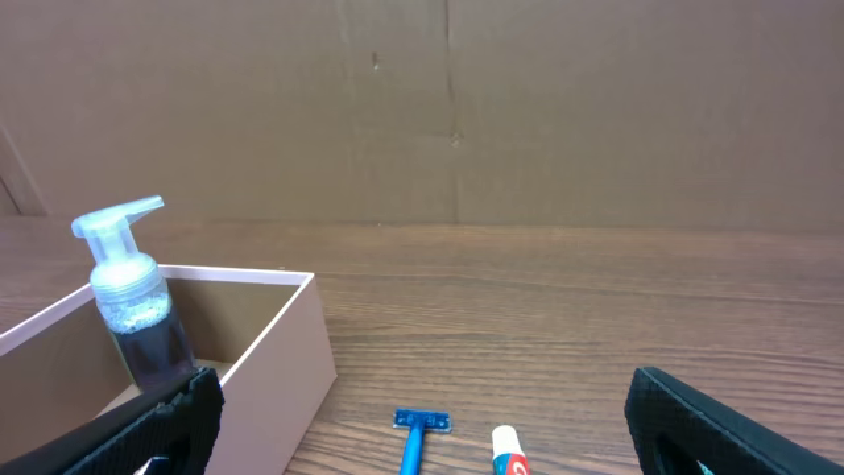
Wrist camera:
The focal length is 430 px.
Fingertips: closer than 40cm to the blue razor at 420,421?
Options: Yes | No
Yes
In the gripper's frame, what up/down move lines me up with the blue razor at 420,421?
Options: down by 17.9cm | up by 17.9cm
down by 17.9cm
